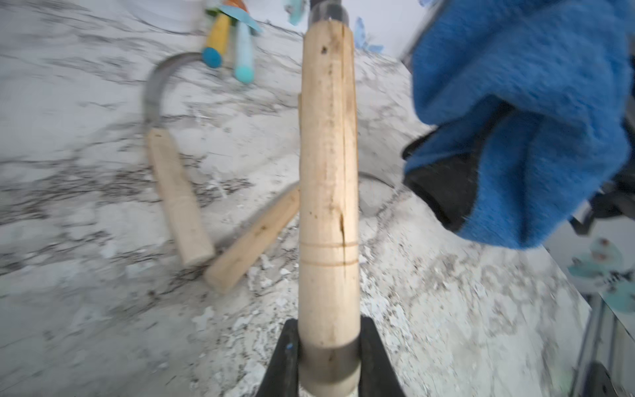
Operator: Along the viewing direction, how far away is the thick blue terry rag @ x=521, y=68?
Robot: 10.8 cm.
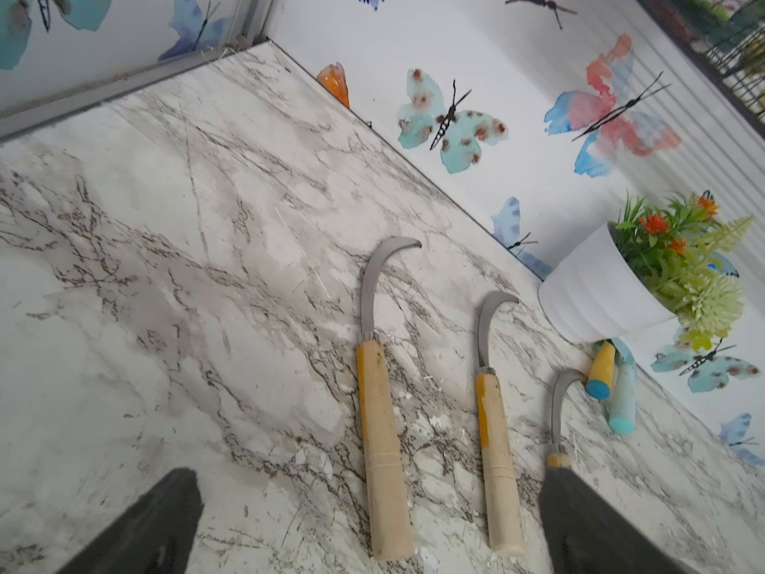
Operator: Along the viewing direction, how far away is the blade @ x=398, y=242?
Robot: 38.6 cm.
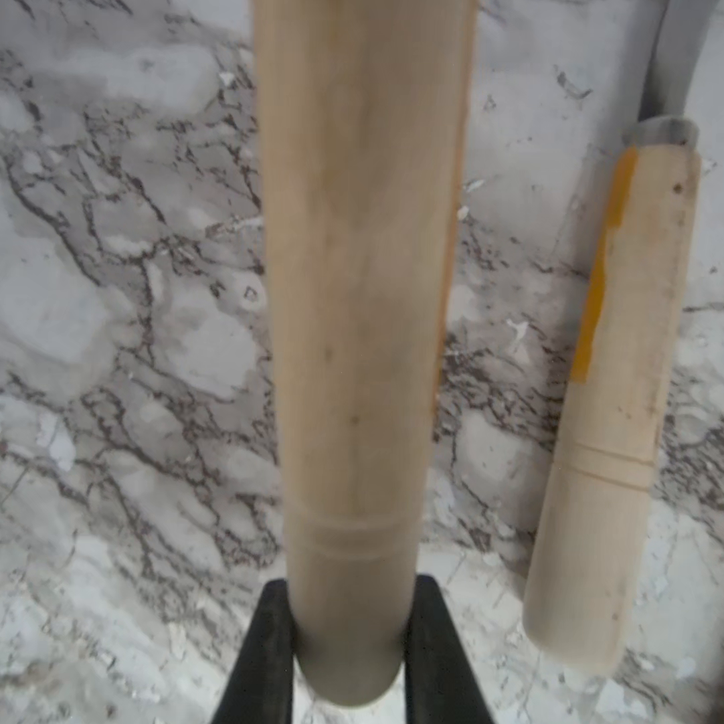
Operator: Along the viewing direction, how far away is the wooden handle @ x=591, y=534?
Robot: 11.3 cm.
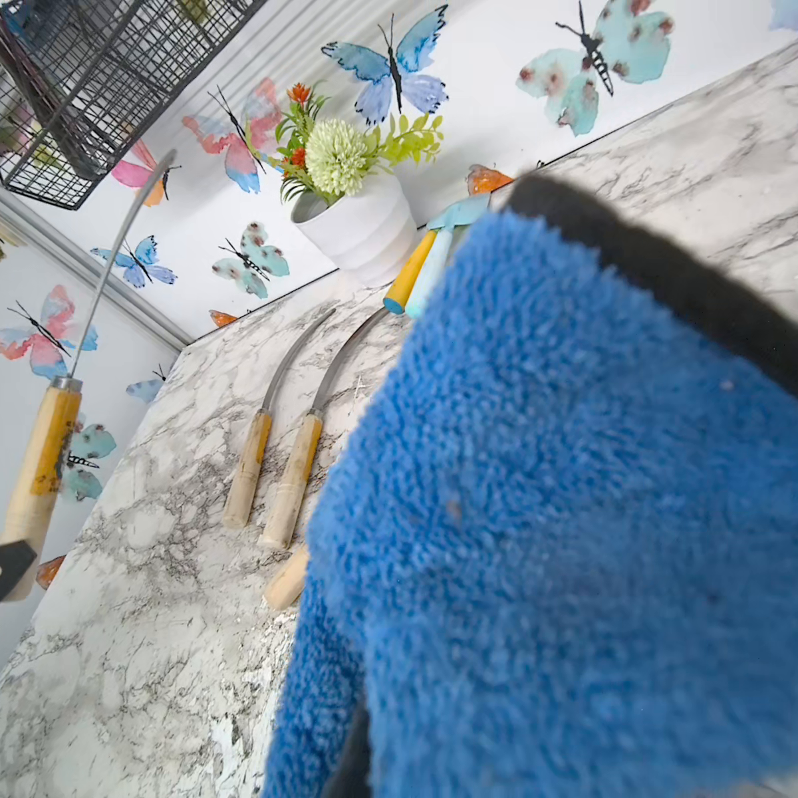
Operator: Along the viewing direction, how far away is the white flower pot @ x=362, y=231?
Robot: 47.9 cm.
